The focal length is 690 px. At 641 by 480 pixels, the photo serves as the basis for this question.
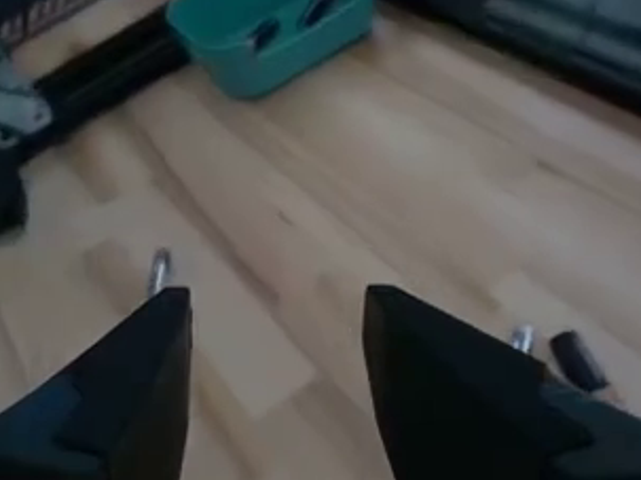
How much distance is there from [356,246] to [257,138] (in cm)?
12.6

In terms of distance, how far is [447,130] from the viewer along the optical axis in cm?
46.7

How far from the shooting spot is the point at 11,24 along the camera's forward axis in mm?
679

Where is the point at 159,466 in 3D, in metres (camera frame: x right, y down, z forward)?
(-0.019, 0.026, 0.079)

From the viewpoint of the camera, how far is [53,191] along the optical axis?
19.51 inches

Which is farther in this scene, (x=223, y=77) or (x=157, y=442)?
(x=223, y=77)

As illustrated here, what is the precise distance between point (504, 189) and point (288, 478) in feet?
0.69

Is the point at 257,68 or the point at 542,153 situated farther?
the point at 257,68

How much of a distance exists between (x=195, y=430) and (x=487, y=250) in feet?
0.61

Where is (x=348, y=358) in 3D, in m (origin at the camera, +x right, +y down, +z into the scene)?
(0.012, 0.061, 0.372)

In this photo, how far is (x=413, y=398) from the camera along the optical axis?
8.9cm

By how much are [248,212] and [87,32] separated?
12.54 inches

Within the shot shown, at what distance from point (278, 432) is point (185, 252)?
0.14 m

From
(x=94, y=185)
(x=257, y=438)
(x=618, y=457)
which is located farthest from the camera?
(x=94, y=185)

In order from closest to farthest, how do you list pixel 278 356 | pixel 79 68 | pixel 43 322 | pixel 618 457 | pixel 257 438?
pixel 618 457 → pixel 257 438 → pixel 278 356 → pixel 43 322 → pixel 79 68

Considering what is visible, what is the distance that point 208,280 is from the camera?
419 millimetres

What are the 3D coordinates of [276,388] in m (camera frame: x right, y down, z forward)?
(-0.025, 0.077, 0.365)

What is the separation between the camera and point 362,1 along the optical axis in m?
0.52

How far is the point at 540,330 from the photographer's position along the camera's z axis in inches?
14.43

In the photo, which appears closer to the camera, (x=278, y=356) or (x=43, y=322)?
(x=278, y=356)

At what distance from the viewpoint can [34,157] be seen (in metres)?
0.53

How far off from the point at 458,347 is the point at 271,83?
453 millimetres

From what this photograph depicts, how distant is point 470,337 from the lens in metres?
0.09
